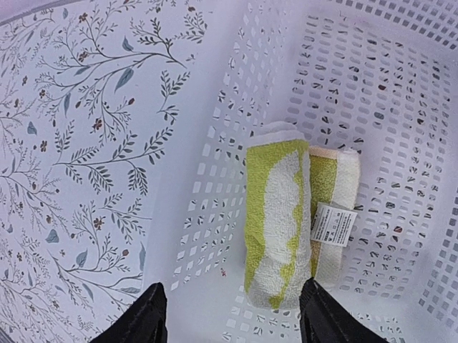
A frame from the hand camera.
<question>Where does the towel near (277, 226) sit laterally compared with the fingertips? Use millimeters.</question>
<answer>30 mm to the right</answer>
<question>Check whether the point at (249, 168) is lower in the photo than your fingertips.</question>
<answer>no</answer>
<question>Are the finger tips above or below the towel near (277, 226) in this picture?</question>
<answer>below</answer>
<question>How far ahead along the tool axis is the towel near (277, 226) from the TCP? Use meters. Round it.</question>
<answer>0.06 m</answer>
